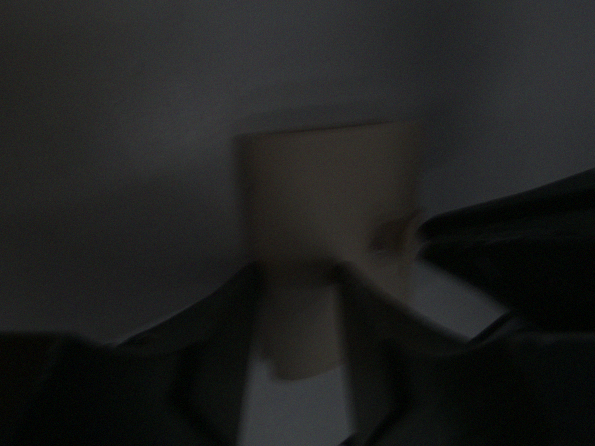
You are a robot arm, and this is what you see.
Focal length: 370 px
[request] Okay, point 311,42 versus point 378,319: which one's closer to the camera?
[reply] point 378,319
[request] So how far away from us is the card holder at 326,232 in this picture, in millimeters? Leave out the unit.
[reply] 146
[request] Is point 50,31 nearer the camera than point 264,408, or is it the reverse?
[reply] point 50,31
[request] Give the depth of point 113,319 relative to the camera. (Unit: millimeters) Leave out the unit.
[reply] 124
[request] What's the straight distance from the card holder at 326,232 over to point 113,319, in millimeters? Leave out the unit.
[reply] 83
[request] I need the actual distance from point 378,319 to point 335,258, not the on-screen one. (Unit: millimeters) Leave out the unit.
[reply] 64
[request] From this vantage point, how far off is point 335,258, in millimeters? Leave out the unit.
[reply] 151
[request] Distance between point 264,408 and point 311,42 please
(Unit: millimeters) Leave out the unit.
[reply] 161
